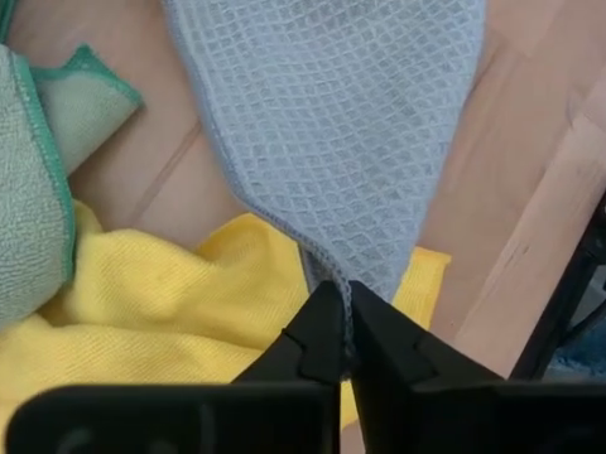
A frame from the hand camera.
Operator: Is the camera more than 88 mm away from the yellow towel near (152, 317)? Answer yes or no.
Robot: yes
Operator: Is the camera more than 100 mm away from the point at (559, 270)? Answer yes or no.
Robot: yes
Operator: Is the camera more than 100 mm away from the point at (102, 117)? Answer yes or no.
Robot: yes
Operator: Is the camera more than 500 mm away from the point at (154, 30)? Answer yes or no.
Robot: no
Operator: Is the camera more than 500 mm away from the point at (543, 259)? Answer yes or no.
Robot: no
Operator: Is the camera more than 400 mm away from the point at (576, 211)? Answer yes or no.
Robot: no
